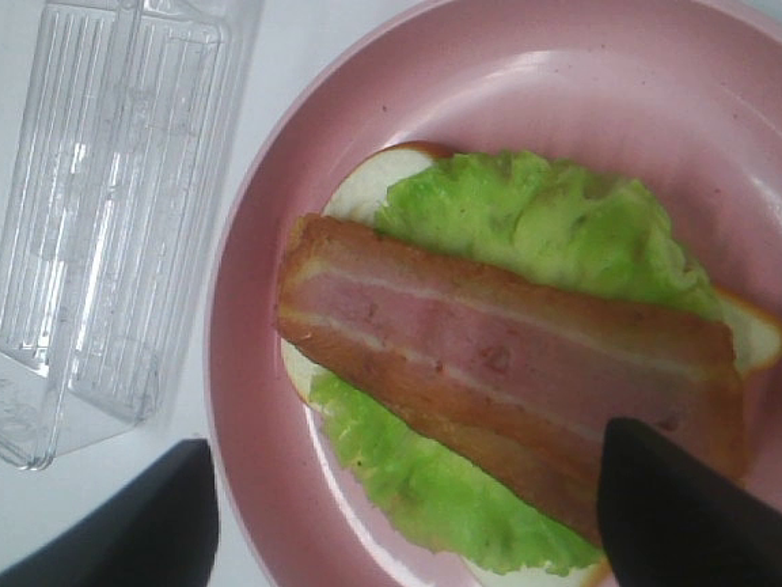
Prompt: Which way, and how far, should the hand shift sideways to be centered on the plate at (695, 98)? Reply in plain English.
Response: The horizontal offset in the image from the tool tip to the plate is 77 mm to the right.

Prompt: Approach-axis distance from fingertips to the plate, please. Reply in plain English.
Response: The forward offset of the plate from the gripper's fingertips along the gripper's pointing direction is 77 mm.

